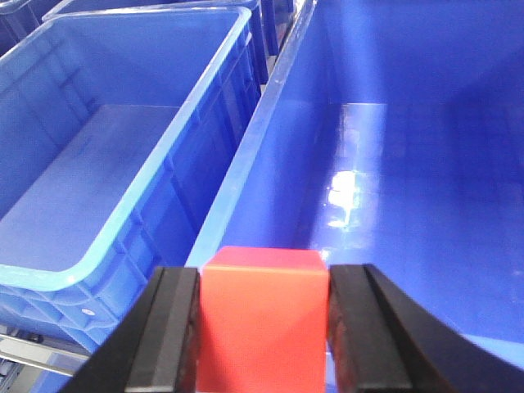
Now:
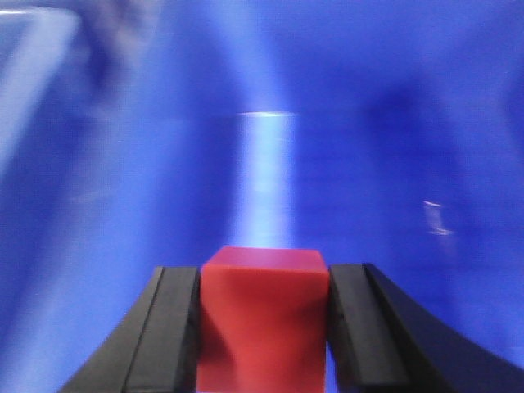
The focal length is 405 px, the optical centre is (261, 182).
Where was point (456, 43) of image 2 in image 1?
[518, 53]
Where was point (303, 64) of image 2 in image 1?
[397, 62]
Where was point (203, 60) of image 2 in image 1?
[325, 53]
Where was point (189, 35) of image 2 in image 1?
[319, 33]
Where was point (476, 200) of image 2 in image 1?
out of view
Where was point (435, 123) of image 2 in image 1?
[499, 117]
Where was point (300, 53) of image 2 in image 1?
[396, 53]
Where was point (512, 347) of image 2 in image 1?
out of view
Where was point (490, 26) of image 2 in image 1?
out of view
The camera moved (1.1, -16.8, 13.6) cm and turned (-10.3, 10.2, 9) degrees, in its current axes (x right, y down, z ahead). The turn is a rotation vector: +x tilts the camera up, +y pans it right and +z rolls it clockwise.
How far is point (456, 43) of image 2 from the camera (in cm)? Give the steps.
In image 1: (518, 53)
Lens distortion: small
Without the rotation = (518, 53) rotated by (10.3, -10.2, -9) degrees = (415, -51)
Parallax in y = -51 - 43 = -94 px
Pixels from centre = -51 - 182 = -233 px
Depth = (focal length × move down - pixels from centre × move ahead) / parallax = (405 × (-16.8) - (-233) × 13.6) / (-94) = (-6804 - (-3168.8)) / (-94) = -3635.2 / (-94) = 38.7 cm
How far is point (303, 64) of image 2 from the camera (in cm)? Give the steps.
In image 1: (397, 62)
Lens distortion: small
Without the rotation = (397, 62) rotated by (10.3, -10.2, -9) degrees = (301, -31)
Parallax in y = -31 - 64 = -95 px
Pixels from centre = -31 - 182 = -213 px
Depth = (focal length × move down - pixels from centre × move ahead) / parallax = (405 × (-16.8) - (-213) × 13.6) / (-95) = (-6804 - (-2896.8)) / (-95) = -3907.2 / (-95) = 41.1 cm
